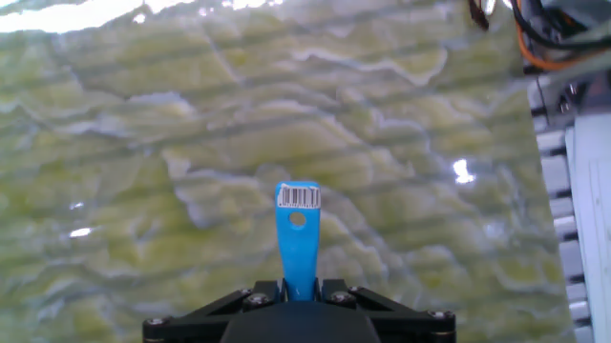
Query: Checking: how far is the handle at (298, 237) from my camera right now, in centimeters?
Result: 15.6 centimeters
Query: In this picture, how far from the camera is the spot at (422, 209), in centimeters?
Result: 39.6 centimeters
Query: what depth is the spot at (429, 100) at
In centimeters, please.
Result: 39.6 centimeters
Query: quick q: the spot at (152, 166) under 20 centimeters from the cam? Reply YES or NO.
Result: NO
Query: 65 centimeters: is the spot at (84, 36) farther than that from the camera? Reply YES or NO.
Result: NO
